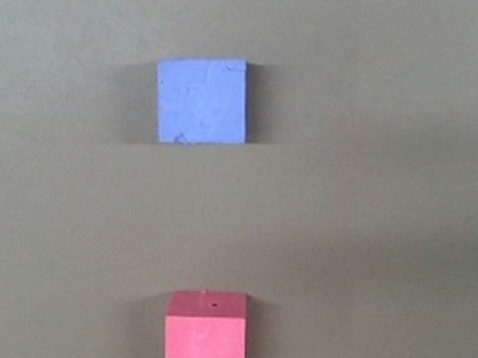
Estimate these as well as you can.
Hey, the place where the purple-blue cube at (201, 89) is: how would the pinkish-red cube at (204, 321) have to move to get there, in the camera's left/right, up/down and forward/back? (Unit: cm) left: 0.2 cm / up: 16.8 cm / back: 3.2 cm
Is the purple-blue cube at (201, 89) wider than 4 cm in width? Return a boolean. true
